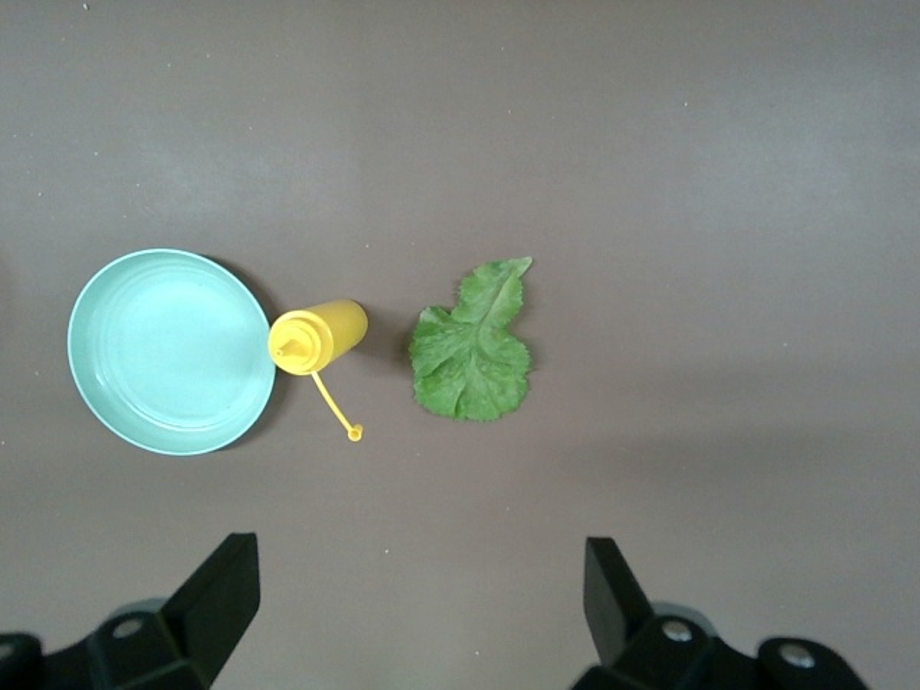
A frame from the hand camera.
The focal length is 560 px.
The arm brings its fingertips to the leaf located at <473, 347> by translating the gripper 0.9 in to the right, 0.7 in up and 14.6 in forward.
